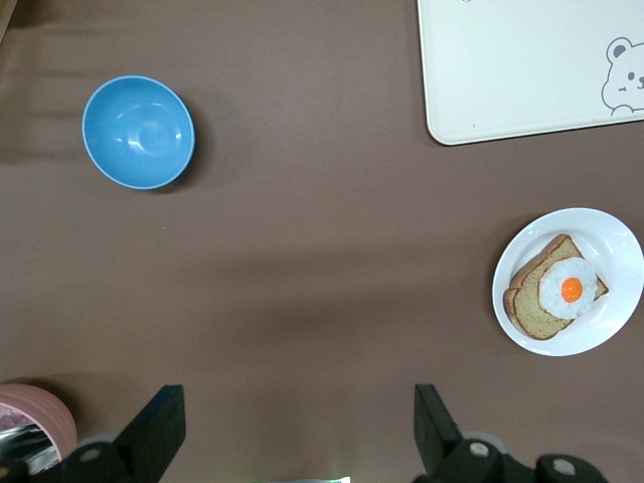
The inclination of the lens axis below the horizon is 79°.
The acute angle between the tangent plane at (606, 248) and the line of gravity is 73°.
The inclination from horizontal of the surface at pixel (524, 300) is 20°.
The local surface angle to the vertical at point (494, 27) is 89°.
